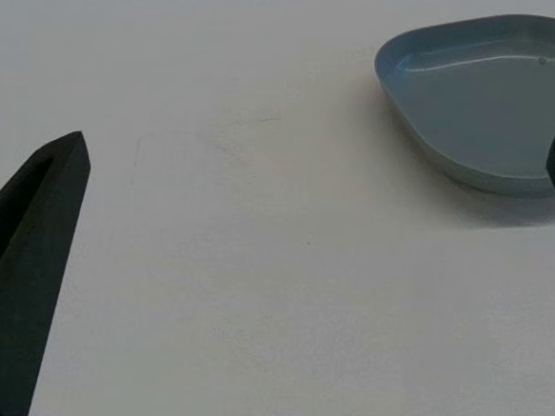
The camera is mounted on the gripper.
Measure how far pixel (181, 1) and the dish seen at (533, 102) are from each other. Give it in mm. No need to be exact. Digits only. 259
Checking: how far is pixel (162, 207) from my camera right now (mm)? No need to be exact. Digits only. 288
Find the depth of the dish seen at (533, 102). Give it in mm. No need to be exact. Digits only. 326
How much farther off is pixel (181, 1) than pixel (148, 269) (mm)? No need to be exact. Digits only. 185
